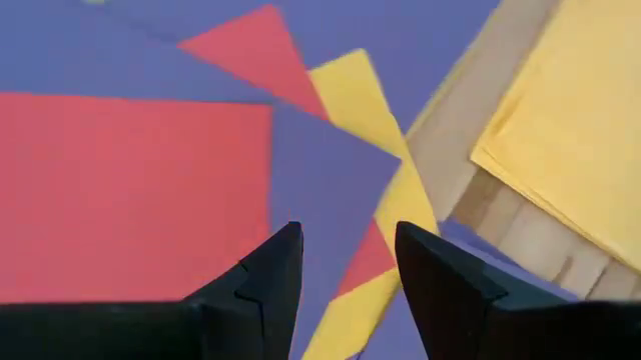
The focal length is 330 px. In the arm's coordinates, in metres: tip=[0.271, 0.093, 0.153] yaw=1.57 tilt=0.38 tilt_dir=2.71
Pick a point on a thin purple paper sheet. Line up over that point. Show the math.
Thin purple paper sheet: at (333, 171)
Where the gripper would land: (306, 206)
Error right in the picture ≈ 0.021 m
Error up in the picture ≈ 0.027 m
Picture right, in the arm's axes = (cos(yaw), sin(yaw)) = (cos(1.57), sin(1.57)) = (0.001, 1.000)
Picture up, in the arm's axes = (-sin(yaw), cos(yaw)) = (-1.000, 0.001)
Move = error right × picture right + error up × picture up = 0.021 × (0.001, 1.000) + 0.027 × (-1.000, 0.001) = (-0.027, 0.021) m
Target = tip + move = (0.271, 0.093) + (-0.027, 0.021) = (0.244, 0.114) m
Distance to move = √((-0.027)² + 0.021²) = 0.034 m
Lined up before moving (within 0.02 m)? 0.034 ≥ 0.02, so no
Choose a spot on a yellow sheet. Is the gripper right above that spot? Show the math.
Yellow sheet: at (559, 144)
Where the gripper would land: (306, 206)
Error right in the picture ≈ 0.228 m
Error up in the picture ≈ 0.051 m
Picture right, in the arm's axes = (cos(yaw), sin(yaw)) = (cos(1.57), sin(1.57)) = (0.001, 1.000)
Picture up, in the arm's axes = (-sin(yaw), cos(yaw)) = (-1.000, 0.001)
Move = error right × picture right + error up × picture up = 0.228 × (0.001, 1.000) + 0.051 × (-1.000, 0.001) = (-0.051, 0.228) m
Target = tip + move = (0.271, 0.093) + (-0.051, 0.228) = (0.220, 0.321) m
Distance to move = √((-0.051)² + 0.228²) = 0.234 m
Lined up (within 0.02 m)? 0.234 ≥ 0.02, so no
